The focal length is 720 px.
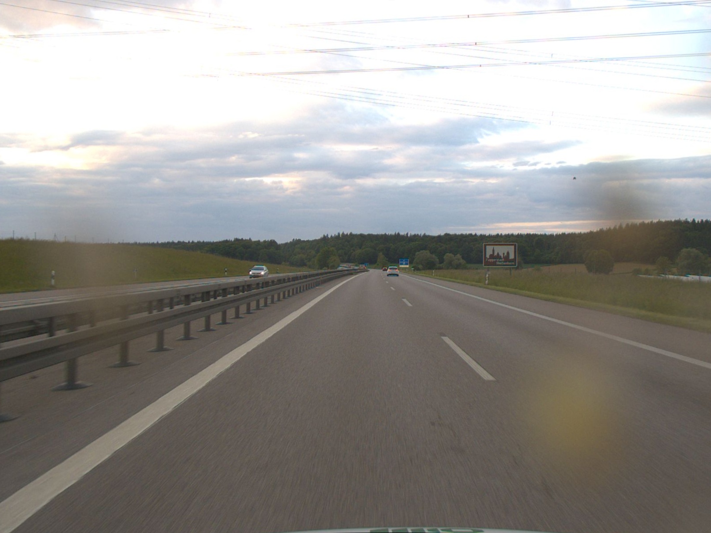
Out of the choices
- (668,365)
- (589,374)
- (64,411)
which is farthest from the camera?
(668,365)

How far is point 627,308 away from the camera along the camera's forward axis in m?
26.2

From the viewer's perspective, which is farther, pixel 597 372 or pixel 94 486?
pixel 597 372

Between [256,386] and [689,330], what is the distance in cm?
1316

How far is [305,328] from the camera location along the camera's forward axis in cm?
1708

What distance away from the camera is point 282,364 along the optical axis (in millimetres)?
11063

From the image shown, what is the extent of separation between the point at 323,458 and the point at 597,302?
85.4 ft

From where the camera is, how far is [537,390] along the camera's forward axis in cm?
884

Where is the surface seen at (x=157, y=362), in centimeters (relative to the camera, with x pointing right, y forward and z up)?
(-319, 1172, -148)

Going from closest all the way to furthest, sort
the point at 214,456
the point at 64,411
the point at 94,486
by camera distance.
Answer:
the point at 94,486
the point at 214,456
the point at 64,411

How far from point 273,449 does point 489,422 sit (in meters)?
2.22

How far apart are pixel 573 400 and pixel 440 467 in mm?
3304

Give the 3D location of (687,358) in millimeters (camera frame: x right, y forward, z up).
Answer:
(5777, 12243, -1528)

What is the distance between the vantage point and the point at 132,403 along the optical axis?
8.03 metres

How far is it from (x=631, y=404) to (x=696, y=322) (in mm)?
12833

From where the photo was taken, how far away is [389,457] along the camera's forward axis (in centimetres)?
580

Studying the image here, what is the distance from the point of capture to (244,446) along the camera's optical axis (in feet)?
20.1

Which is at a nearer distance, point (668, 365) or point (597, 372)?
point (597, 372)

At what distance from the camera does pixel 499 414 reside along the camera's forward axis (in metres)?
7.48

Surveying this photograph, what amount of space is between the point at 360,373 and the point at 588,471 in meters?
5.02

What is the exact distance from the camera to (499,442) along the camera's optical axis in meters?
6.24

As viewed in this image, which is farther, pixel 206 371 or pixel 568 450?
pixel 206 371

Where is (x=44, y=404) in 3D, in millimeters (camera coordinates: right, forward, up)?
(-3543, 8358, -1503)
